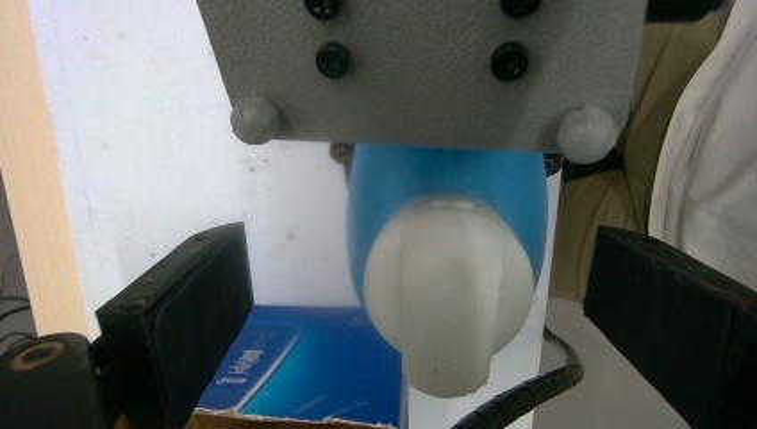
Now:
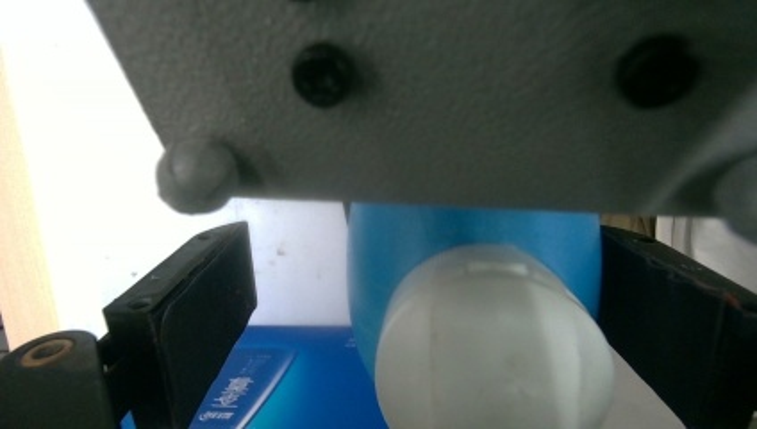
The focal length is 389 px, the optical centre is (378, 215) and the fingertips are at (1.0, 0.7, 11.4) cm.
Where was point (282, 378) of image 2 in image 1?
[292, 350]
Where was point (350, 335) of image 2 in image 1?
[355, 315]
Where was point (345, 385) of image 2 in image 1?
[349, 357]
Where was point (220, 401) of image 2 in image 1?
[235, 368]
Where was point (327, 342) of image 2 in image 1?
[333, 321]
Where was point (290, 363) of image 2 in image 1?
[298, 338]
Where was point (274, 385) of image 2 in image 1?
[283, 356]
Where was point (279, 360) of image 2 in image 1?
[288, 335]
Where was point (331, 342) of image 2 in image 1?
[336, 321]
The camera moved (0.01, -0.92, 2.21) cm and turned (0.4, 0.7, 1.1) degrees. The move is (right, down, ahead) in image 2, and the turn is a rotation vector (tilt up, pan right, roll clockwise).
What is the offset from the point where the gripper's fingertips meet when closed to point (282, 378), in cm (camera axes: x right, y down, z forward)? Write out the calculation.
In image 1: (292, 350)
Lens distortion: small
With the camera's turn undone = (292, 350) rotated by (-0.4, -0.7, -1.1) degrees = (289, 355)
Parallax in y = 355 − 378 = -23 px
Pixels from centre = 355 − 215 = 140 px
Depth = (focal length × move down − pixels from centre × move ahead) / parallax = (389 × (-0.92) − 140 × 2.21) / (-23) = (-357.88 − 309.4) / (-23) = -667.28 / (-23) = 29.0 cm
Right of the camera = (x − centre x) × depth / focal length = (282 − 378) × 29.0 / 389 = -7.2 cm
Down from the camera = (y − centre y) × depth / focal length = (378 − 215) × 29.0 / 389 = 12.2 cm
Offset = (right, down, depth) − fingertips = (-7.2, 12.2, 29.0) − (1.0, 0.7, 11.4) = (-8.2, 11.5, 17.6) cm
Would closing now pinch that exact spot? no
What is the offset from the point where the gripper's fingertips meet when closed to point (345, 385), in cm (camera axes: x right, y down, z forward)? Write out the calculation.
In image 1: (349, 357)
Lens distortion: small
With the camera's turn undone = (349, 357) rotated by (-0.4, -0.7, -1.1) degrees = (347, 361)
Parallax in y = 361 − 385 = -24 px
Pixels from centre = 361 − 215 = 146 px
Depth = (focal length × move down − pixels from centre × move ahead) / parallax = (389 × (-0.92) − 146 × 2.21) / (-24) = (-357.88 − 322.66) / (-24) = -680.54 / (-24) = 28.4 cm
Right of the camera = (x − centre x) × depth / focal length = (345 − 378) × 28.4 / 389 = -2.4 cm
Down from the camera = (y − centre y) × depth / focal length = (385 − 215) × 28.4 / 389 = 12.4 cm
Offset = (right, down, depth) − fingertips = (-2.4, 12.4, 28.4) − (1.0, 0.7, 11.4) = (-3.4, 11.7, 17.0) cm
Would closing now pinch that exact spot? no
